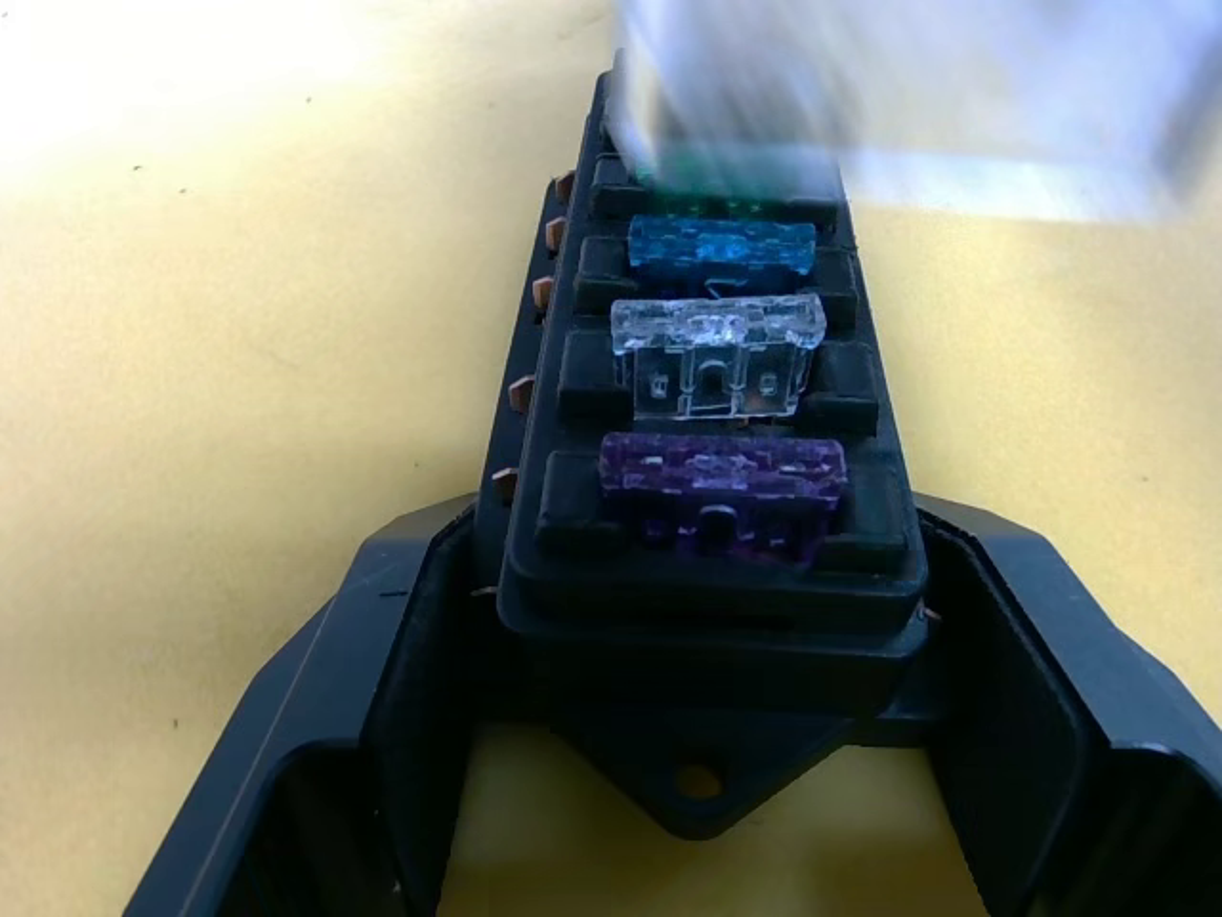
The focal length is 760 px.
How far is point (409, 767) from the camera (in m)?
0.063
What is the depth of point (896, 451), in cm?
7.2
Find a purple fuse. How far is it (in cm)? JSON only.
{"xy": [753, 497], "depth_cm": 6.2}
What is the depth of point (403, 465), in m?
0.106
